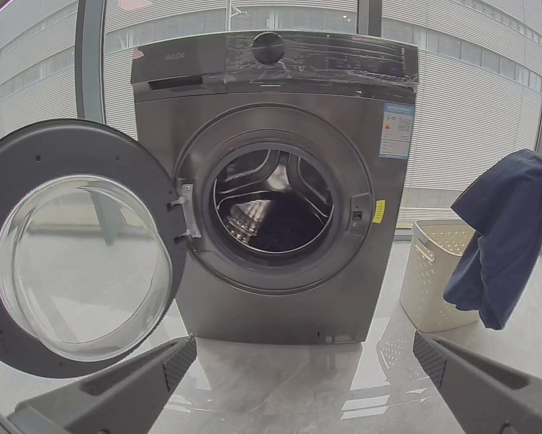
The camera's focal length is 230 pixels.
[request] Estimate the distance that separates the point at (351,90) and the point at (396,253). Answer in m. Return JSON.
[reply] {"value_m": 1.049}
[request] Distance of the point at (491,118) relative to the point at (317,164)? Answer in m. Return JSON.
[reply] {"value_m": 1.463}
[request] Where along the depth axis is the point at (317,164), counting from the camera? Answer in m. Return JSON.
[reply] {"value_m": 0.455}
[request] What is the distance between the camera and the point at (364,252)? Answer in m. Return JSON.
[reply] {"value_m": 0.524}
